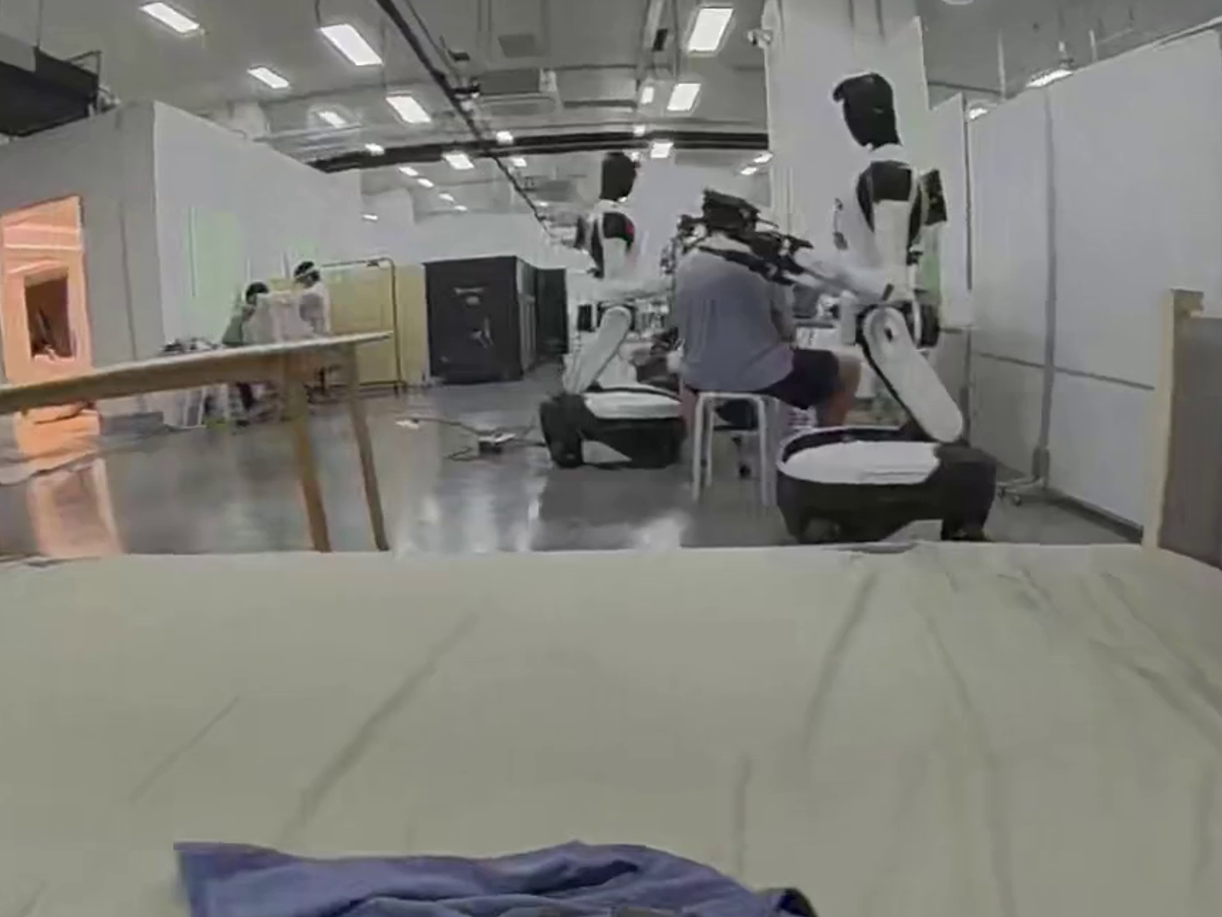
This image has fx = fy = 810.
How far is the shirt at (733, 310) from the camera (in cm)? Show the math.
Physical size ≈ 49.0 cm
Edge pixels: (733, 260), (733, 391)
Size in the image = 391 - 260 = 131 px
Depth = focal length * physical size / size in the image = 810 * 49.0 / 131 = 303.0 cm
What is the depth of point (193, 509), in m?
3.864
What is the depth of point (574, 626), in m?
0.825
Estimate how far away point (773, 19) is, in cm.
488.3
